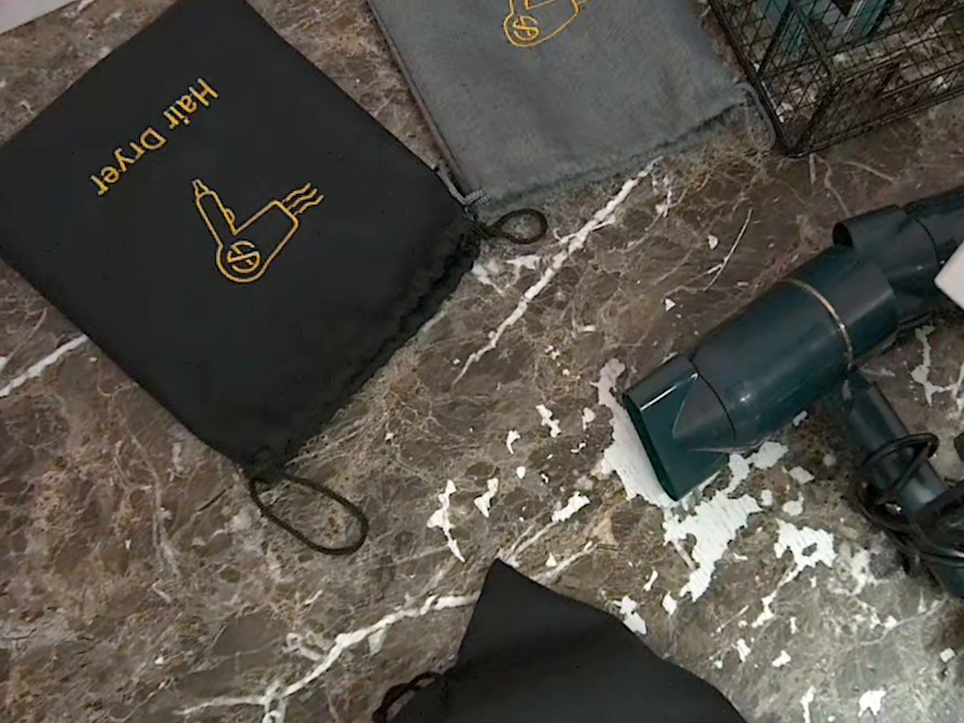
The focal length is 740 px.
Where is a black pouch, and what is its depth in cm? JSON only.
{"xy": [216, 215], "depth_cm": 43.3}
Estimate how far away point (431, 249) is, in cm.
43.4
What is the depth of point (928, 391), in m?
0.470
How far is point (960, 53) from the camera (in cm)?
53.4
